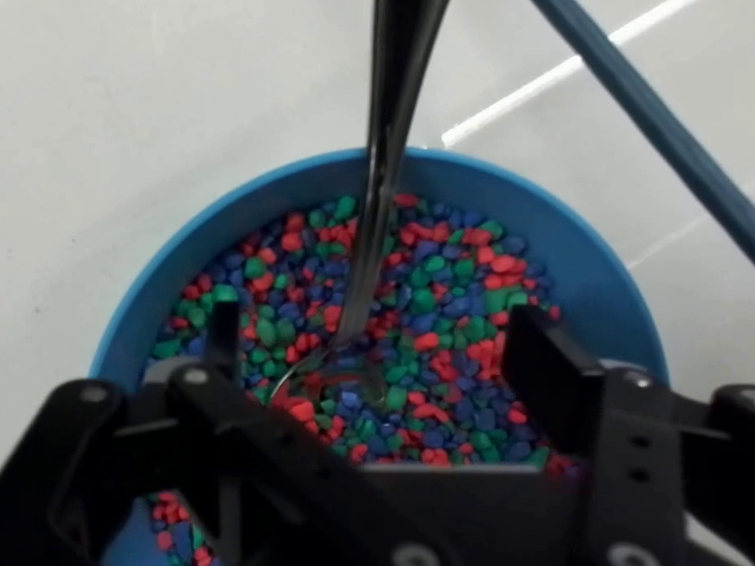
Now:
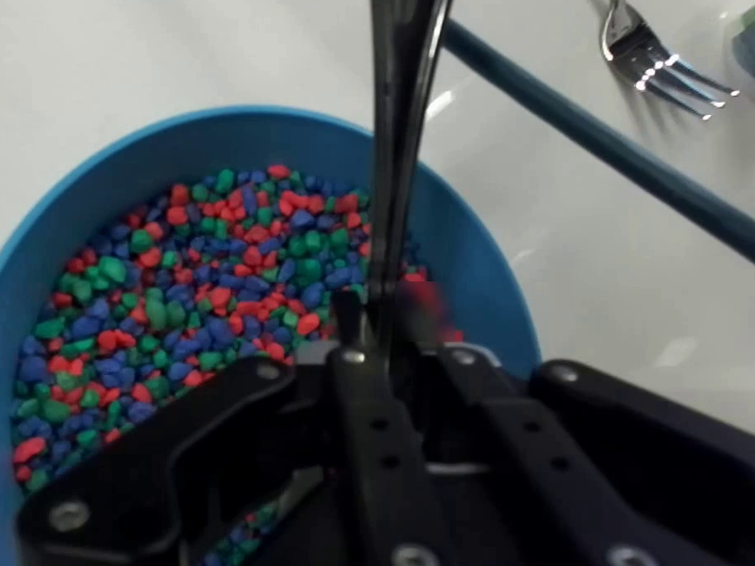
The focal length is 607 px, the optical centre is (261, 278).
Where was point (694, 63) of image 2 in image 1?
out of view
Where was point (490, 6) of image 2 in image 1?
out of view
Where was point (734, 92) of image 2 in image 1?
out of view
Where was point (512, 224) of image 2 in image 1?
[708, 294]
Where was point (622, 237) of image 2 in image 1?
out of view
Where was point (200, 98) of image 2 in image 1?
hidden
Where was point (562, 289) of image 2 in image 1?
[750, 373]
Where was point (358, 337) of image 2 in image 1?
moved
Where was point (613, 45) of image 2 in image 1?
out of view
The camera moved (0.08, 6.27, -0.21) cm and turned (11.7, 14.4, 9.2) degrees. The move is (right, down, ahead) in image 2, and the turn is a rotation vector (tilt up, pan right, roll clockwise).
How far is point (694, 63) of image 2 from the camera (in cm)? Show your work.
Match in image 1: out of view, so can't triangulate
Estimated depth ≈ 35.0 cm
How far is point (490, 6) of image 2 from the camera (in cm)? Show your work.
Match in image 1: out of view, so can't triangulate
Estimated depth ≈ 30.3 cm
